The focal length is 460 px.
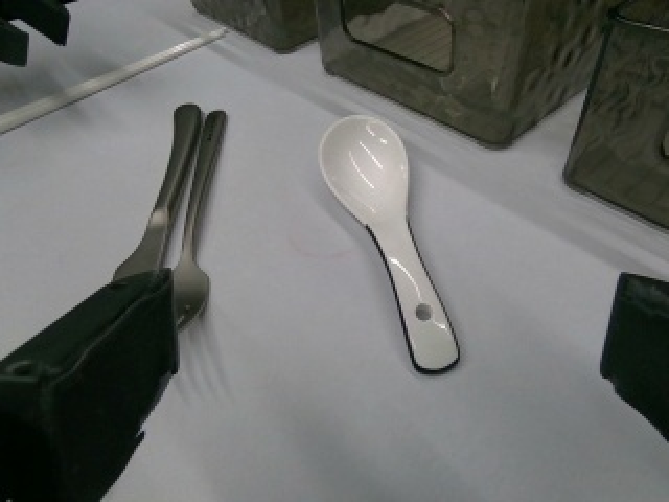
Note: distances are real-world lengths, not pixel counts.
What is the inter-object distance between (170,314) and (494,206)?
0.552 feet

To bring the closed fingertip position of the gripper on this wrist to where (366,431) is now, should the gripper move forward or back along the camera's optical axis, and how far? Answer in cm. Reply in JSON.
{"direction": "forward", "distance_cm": 3.6}

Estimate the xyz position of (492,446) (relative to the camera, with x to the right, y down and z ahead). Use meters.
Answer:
(0.049, 0.061, 0.140)

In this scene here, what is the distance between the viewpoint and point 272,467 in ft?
0.47

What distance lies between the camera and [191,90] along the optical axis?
0.32 m

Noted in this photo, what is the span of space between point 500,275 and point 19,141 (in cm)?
31.3

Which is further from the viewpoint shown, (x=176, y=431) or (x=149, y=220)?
(x=149, y=220)

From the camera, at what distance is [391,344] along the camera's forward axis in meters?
0.17

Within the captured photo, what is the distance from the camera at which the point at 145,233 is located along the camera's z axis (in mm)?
223

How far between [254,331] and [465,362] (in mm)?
81

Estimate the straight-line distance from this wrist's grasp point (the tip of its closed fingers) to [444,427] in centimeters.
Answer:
6.6

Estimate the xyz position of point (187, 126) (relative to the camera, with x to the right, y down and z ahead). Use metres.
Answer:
(-0.091, -0.077, 0.281)

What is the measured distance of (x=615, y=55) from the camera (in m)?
0.17

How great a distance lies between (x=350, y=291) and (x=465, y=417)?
0.215 feet

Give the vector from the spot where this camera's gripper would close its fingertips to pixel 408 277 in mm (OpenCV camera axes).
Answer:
(20, 4, 73)

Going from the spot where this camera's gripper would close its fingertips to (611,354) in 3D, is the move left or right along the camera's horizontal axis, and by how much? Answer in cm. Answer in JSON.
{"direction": "right", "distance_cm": 4.1}

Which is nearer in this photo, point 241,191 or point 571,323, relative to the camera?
point 571,323

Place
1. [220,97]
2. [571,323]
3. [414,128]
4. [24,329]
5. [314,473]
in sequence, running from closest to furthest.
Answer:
[314,473], [571,323], [24,329], [414,128], [220,97]

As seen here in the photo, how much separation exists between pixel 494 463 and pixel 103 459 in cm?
11.5

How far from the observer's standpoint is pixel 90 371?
2.40 inches

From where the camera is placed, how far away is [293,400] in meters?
0.16

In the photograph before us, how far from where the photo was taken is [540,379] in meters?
0.15

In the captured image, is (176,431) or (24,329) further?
(24,329)

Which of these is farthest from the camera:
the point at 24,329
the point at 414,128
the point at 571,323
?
the point at 414,128

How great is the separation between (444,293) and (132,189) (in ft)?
0.58

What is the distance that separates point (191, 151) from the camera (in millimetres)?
264

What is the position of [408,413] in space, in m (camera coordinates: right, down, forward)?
(0.025, 0.054, 0.151)
